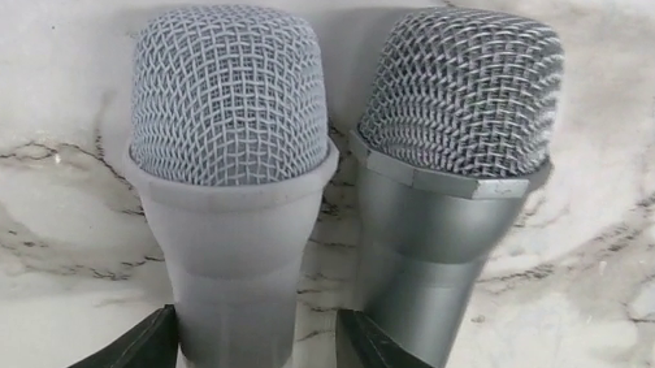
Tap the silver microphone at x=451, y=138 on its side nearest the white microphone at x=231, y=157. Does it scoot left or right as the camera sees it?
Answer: right
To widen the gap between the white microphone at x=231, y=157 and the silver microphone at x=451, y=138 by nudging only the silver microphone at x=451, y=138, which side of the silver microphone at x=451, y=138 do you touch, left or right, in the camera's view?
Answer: left
